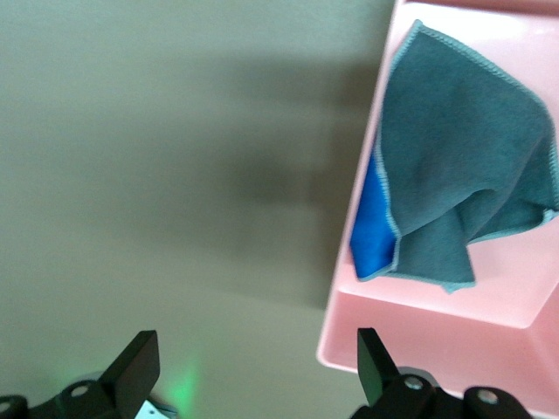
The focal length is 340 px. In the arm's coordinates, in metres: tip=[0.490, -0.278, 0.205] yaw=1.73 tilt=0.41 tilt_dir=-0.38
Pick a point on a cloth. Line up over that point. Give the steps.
Cloth: at (463, 172)
Spot straight below the gripper: (312, 179)
Gap right in the picture ≈ 0.131 m
Gap up in the picture ≈ 0.028 m
Picture right, in the arm's axes = (cos(yaw), sin(yaw)) = (cos(1.73), sin(1.73)) = (-0.159, 0.987)
Picture up, in the arm's axes = (-sin(yaw), cos(yaw)) = (-0.987, -0.159)
Move = gap right · picture right + gap up · picture up = 0.131 · (-0.159, 0.987) + 0.028 · (-0.987, -0.159) = (-0.048, 0.125) m
New position = tip + move = (0.490, -0.278) + (-0.048, 0.125) = (0.442, -0.153) m
Distance to move = √((-0.048)² + 0.125²) = 0.134 m
Already lined up (within 0.02 m)? 0.134 ≥ 0.02, so no
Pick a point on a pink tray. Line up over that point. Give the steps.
Pink tray: at (490, 333)
Spot straight below the gripper: (312, 179)
Gap right in the picture ≈ 0.205 m
Gap up in the picture ≈ -0.165 m
Picture right, in the arm's axes = (cos(yaw), sin(yaw)) = (cos(1.73), sin(1.73)) = (-0.159, 0.987)
Picture up, in the arm's axes = (-sin(yaw), cos(yaw)) = (-0.987, -0.159)
Move = gap right · picture right + gap up · picture up = 0.205 · (-0.159, 0.987) + (-0.165) · (-0.987, -0.159) = (0.130, 0.229) m
New position = tip + move = (0.490, -0.278) + (0.130, 0.229) = (0.620, -0.049) m
Distance to move = √(0.130² + 0.229²) = 0.263 m
Already lined up (within 0.02 m)? 0.263 ≥ 0.02, so no
